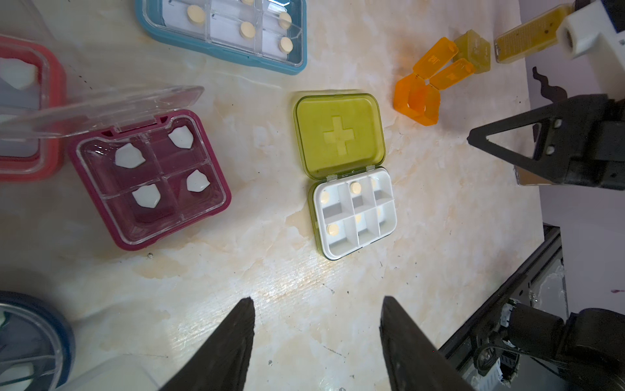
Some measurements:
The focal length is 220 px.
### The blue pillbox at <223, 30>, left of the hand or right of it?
left

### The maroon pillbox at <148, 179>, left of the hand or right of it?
left

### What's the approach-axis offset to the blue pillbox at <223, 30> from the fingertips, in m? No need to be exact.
0.13 m

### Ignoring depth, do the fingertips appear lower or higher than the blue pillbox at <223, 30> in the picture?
lower

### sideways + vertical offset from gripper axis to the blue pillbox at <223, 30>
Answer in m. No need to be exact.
0.07 m to the left, then 0.11 m up

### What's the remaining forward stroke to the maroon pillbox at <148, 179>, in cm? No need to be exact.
6 cm

